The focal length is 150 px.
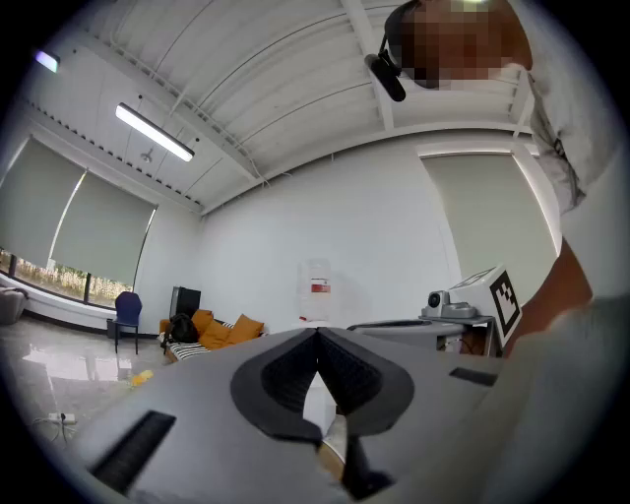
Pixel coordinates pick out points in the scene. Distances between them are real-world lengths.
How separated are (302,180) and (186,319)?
94.06 inches

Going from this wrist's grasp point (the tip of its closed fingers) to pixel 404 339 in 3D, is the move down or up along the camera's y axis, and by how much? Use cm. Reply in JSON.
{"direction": "down", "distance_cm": 1.8}

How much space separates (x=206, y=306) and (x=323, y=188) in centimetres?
258.3

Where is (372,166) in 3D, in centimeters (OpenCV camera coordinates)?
(64.1, -95.7, 148.8)

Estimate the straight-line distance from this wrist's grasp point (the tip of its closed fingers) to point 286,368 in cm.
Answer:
4.7

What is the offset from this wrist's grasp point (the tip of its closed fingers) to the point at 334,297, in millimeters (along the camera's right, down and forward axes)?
(150, 346, 1126)

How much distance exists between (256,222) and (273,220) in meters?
0.336

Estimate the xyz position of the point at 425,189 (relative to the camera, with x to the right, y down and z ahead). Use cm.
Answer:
(103.5, -58.4, 115.3)

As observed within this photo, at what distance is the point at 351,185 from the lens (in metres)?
1.530

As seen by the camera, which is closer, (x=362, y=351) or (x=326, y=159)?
(x=362, y=351)

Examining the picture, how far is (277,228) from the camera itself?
5.963 feet

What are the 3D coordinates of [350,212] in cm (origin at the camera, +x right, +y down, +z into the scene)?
(35.0, -39.1, 143.2)

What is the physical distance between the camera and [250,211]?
2245mm

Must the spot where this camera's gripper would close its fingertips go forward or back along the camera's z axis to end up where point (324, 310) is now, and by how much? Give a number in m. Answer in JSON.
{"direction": "forward", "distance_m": 0.947}

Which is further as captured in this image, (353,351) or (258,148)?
(258,148)

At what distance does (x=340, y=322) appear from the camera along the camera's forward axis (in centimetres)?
115.0

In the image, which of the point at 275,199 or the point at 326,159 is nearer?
the point at 326,159

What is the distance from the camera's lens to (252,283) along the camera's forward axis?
172.6 cm

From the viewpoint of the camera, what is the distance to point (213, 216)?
296.4 centimetres

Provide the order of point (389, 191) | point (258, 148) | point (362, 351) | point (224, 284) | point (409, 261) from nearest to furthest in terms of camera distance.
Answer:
point (362, 351), point (409, 261), point (389, 191), point (258, 148), point (224, 284)

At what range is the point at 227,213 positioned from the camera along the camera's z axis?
103.22 inches

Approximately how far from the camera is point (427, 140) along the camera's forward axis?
50.06 inches

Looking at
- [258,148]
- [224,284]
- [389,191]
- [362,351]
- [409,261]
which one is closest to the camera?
[362,351]

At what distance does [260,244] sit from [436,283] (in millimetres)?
1913

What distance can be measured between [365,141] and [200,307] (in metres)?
3.608

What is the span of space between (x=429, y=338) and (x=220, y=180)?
3.214 metres

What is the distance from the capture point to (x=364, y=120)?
137.8 cm
